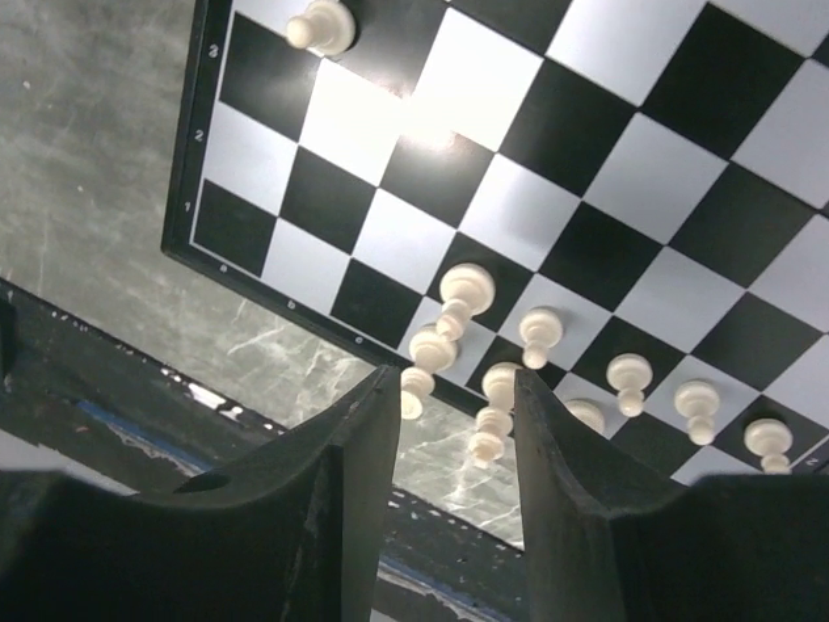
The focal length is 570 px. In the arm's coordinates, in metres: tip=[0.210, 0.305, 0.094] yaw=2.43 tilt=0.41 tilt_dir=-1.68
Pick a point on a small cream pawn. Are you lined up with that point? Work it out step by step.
Small cream pawn: pixel (769, 438)
Spot straight below the gripper: (505, 265)
Gap right in the picture ≈ 0.101 m
Gap up in the picture ≈ -0.058 m
Picture right, in the arm's axes = (cos(yaw), sin(yaw)) = (cos(2.43), sin(2.43)) = (-0.757, 0.653)
Picture up, in the arm's axes = (-sin(yaw), cos(yaw)) = (-0.653, -0.757)
Move = gap right × picture right + gap up × picture up = 0.101 × (-0.757, 0.653) + (-0.058) × (-0.653, -0.757) = (-0.039, 0.110) m
Target = tip + move = (0.210, 0.305) + (-0.039, 0.110) = (0.171, 0.415) m
Length of the move = √((-0.039)² + 0.110²) = 0.117 m
Lined up (within 0.02 m)? 0.117 ≥ 0.02, so no
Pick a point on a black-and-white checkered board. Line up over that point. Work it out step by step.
Black-and-white checkered board: pixel (718, 168)
Spot straight below the gripper: (505, 265)
Gap right in the picture ≈ 0.064 m
Gap up in the picture ≈ 0.041 m
Picture right, in the arm's axes = (cos(yaw), sin(yaw)) = (cos(2.43), sin(2.43)) = (-0.757, 0.653)
Picture up, in the arm's axes = (-sin(yaw), cos(yaw)) = (-0.653, -0.757)
Move = gap right × picture right + gap up × picture up = 0.064 × (-0.757, 0.653) + 0.041 × (-0.653, -0.757) = (-0.075, 0.011) m
Target = tip + move = (0.210, 0.305) + (-0.075, 0.011) = (0.135, 0.316) m
Length of the move = √((-0.075)² + 0.011²) = 0.076 m
Lined up before moving (within 0.02 m)? 0.076 ≥ 0.02, so no
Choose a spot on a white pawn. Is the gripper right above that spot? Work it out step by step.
White pawn: pixel (630, 369)
Spot straight below the gripper: (505, 265)
Gap right in the picture ≈ 0.048 m
Gap up in the picture ≈ -0.034 m
Picture right, in the arm's axes = (cos(yaw), sin(yaw)) = (cos(2.43), sin(2.43)) = (-0.757, 0.653)
Picture up, in the arm's axes = (-sin(yaw), cos(yaw)) = (-0.653, -0.757)
Move = gap right × picture right + gap up × picture up = 0.048 × (-0.757, 0.653) + (-0.034) × (-0.653, -0.757) = (-0.014, 0.057) m
Target = tip + move = (0.210, 0.305) + (-0.014, 0.057) = (0.196, 0.362) m
Length of the move = √((-0.014)² + 0.057²) = 0.059 m
Lined up (within 0.02 m)? 0.059 ≥ 0.02, so no
